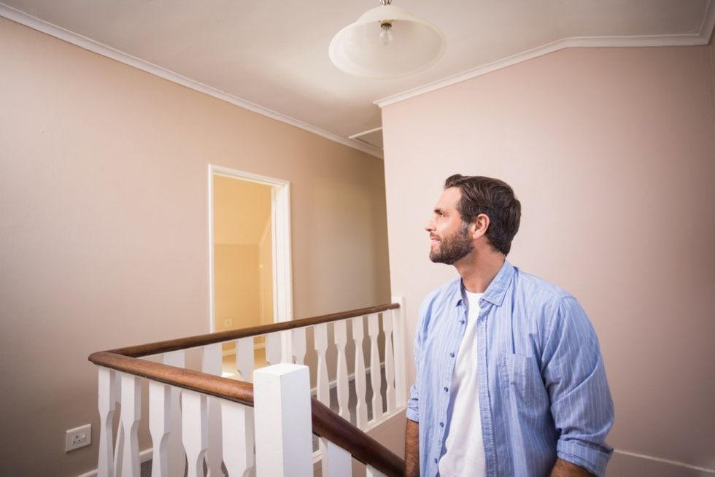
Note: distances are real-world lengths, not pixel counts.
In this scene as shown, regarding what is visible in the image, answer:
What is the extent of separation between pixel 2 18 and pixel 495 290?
281cm

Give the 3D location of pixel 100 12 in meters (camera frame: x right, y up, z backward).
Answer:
(-1.41, 1.24, -2.18)

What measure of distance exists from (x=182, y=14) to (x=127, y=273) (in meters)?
1.59

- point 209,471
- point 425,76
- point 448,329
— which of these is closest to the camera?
point 448,329

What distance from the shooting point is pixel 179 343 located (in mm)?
1705

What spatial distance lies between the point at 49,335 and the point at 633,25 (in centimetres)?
376

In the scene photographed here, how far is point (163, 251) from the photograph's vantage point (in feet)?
9.02

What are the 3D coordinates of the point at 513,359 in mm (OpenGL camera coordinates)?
(415, -320, -1054)

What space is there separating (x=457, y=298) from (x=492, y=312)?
0.49 feet

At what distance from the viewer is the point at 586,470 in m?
0.94

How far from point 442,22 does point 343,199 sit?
2358mm

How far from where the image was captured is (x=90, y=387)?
2.32m

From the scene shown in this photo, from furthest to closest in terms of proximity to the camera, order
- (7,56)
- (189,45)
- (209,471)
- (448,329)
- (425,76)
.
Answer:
(425,76), (189,45), (7,56), (209,471), (448,329)

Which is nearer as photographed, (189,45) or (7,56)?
(7,56)

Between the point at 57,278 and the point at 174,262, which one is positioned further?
the point at 174,262

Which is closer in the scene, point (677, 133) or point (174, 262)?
point (677, 133)

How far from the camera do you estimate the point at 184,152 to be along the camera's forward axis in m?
2.95

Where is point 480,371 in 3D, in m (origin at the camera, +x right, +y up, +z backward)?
(0.34, -0.37, -1.10)

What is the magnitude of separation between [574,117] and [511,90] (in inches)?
19.4

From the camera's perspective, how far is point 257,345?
19.3ft

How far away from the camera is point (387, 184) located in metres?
3.49

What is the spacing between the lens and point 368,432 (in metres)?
2.59

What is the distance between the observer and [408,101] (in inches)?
135
